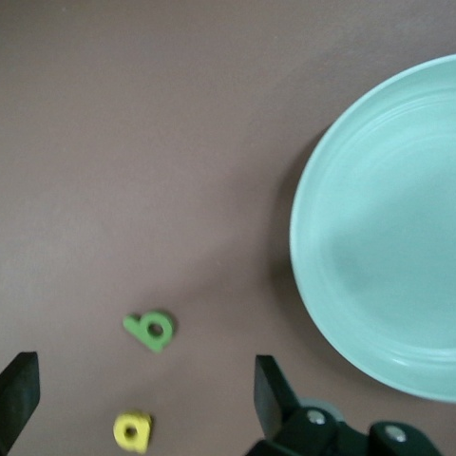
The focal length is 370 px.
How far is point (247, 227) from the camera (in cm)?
24.3
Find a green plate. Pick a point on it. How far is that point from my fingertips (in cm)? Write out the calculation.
Where the fingertips would meet: at (150, 363), depth ~ 16.4 cm
Green plate: at (395, 228), depth ~ 22.7 cm
Ahead = object depth - fingertip depth = 22.7 - 16.4 = 6.3 cm
Right of the fingertips ~ 14.8 cm
Down from the fingertips ~ -6.0 cm
Straight-line distance = sqrt(ahead**2 + right**2 + down**2) = sqrt(6.3**2 + 14.8**2 + (-6.0)**2) = 17.2 cm
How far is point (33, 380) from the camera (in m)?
0.145
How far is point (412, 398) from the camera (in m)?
0.240
